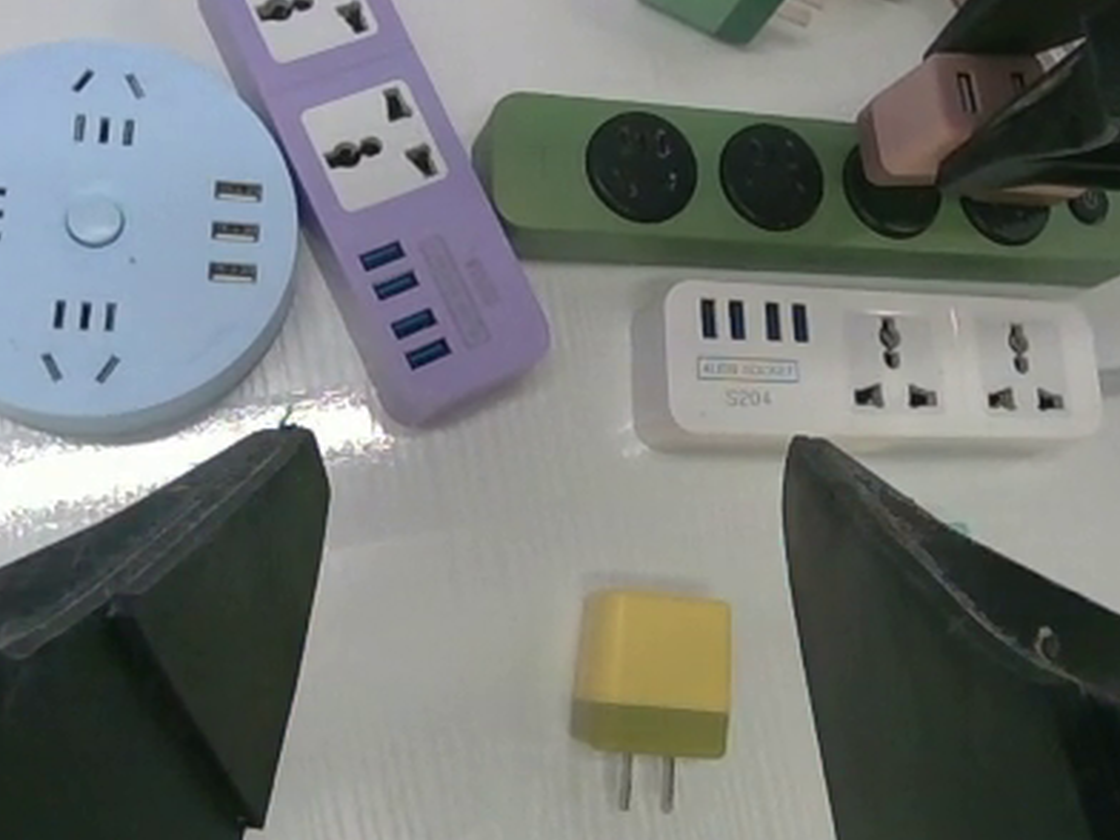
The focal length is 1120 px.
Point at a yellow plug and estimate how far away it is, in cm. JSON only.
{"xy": [655, 675], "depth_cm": 31.7}
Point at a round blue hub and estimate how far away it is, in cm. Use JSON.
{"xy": [90, 232], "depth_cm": 29.9}
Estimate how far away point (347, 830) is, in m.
0.308
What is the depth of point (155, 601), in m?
0.094
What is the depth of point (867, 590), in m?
0.101
